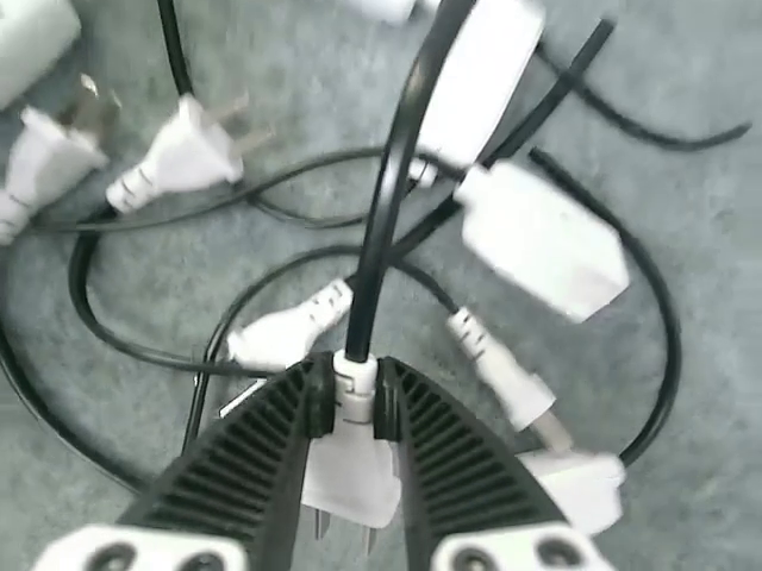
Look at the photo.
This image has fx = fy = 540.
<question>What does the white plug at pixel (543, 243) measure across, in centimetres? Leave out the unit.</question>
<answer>3.3</answer>
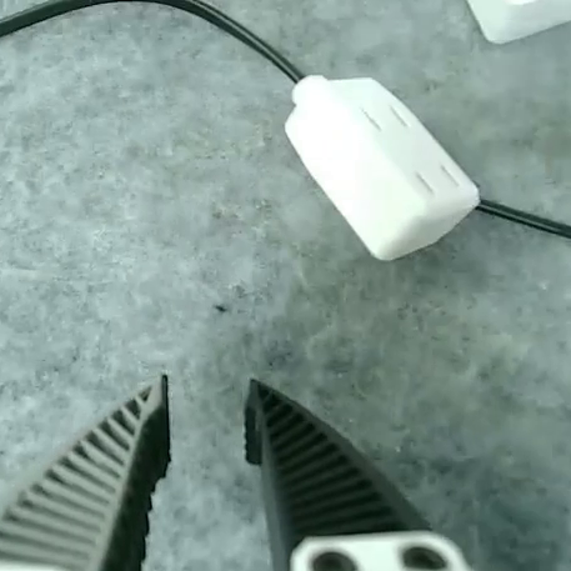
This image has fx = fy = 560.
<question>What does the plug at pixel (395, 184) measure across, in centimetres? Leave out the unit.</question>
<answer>3.3</answer>
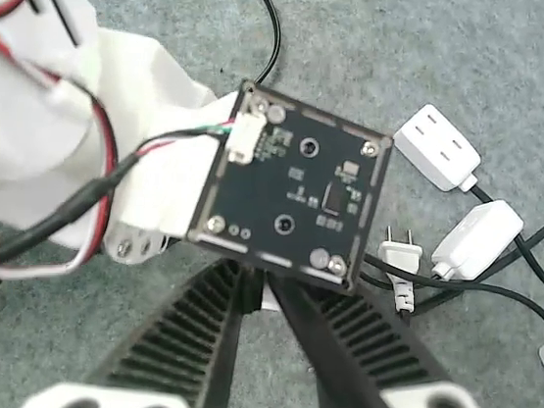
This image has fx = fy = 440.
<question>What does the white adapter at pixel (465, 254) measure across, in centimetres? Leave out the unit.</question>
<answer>2.9</answer>
